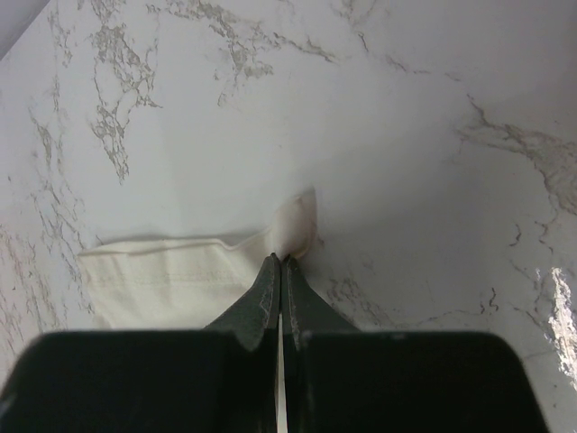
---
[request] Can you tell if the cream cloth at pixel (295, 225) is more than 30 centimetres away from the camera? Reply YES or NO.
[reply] NO.
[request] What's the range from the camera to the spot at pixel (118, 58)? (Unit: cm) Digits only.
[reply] 20.6
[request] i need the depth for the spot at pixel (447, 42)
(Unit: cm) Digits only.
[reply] 11.6
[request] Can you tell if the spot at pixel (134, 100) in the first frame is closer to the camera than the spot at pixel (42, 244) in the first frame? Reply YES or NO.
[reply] YES.
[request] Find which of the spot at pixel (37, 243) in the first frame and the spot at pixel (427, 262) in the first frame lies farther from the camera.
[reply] spot at pixel (37, 243) in the first frame
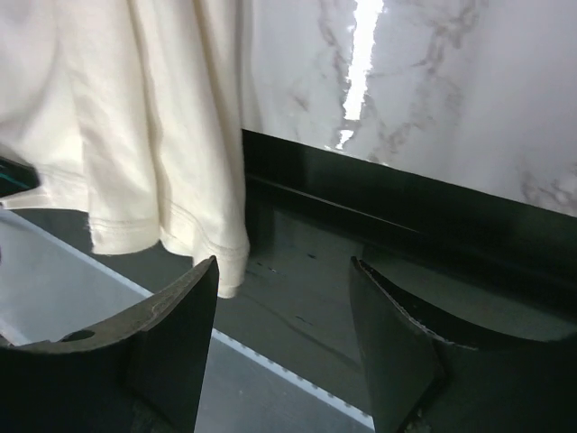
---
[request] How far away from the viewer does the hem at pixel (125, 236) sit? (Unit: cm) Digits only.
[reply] 18.8
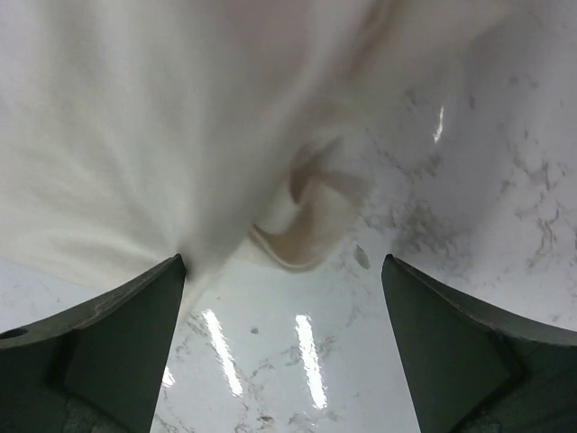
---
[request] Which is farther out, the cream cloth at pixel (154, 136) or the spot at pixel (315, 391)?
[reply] spot at pixel (315, 391)
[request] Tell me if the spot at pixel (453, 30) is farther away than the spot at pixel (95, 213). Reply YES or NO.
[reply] NO.
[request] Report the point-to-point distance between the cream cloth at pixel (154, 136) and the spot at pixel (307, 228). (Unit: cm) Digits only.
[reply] 7.9
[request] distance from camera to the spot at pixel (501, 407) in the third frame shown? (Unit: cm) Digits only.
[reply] 6.9
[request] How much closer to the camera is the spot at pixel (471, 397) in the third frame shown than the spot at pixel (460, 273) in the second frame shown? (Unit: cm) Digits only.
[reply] 5.3
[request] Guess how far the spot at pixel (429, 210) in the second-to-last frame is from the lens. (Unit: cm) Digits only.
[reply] 13.0
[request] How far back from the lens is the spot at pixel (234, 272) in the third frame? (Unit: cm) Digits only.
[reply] 18.5
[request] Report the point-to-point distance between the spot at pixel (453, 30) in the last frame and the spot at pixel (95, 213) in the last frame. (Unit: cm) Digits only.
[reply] 18.1
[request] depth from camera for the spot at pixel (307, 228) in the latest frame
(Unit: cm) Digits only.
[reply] 15.7
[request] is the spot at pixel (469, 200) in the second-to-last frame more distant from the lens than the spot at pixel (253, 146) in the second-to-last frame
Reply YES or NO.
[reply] NO.
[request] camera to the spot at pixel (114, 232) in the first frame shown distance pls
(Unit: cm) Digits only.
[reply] 22.2
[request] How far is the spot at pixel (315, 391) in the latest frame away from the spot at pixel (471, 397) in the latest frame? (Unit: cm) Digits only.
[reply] 14.8
